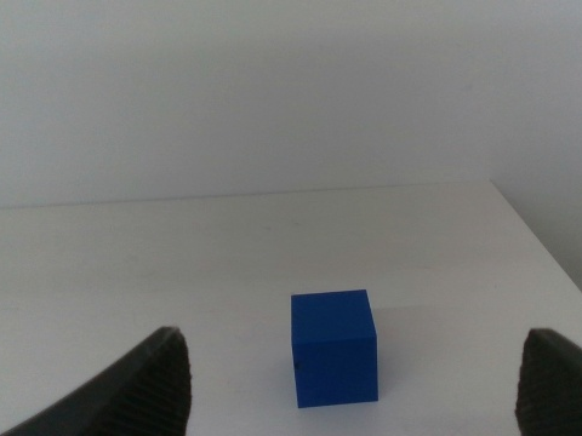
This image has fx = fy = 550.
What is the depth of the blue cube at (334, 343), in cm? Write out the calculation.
Physical size ≈ 6.9 cm
Edge pixels: (330, 292), (339, 404)
Size in the image = sqrt((339 - 330)^2 + (404 - 292)^2) = 112 px
Depth = focal length * physical size / size in the image = 550 * 6.9 / 112 = 33.9 cm
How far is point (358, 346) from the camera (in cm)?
31.5
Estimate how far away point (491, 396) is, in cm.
33.3
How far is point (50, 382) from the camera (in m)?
0.370
